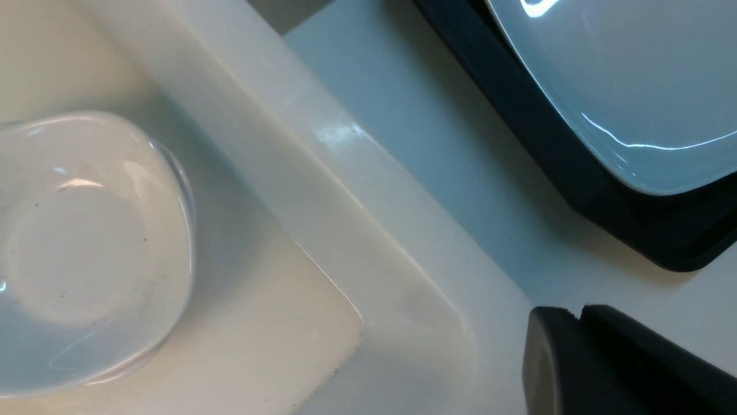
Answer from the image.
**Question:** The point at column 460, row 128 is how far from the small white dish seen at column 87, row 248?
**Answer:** ~21.9 centimeters

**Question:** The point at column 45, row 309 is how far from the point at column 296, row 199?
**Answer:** ~16.0 centimeters

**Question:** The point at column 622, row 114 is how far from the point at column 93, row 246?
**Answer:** ~31.2 centimeters

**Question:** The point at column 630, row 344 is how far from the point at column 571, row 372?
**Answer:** ~1.6 centimeters

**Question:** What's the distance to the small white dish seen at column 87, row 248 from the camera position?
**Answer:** Around 27.8 centimeters.

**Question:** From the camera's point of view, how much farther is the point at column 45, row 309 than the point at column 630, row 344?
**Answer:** Looks like 17.3 centimeters.

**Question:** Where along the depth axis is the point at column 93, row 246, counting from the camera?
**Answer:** About 27.9 centimeters from the camera.

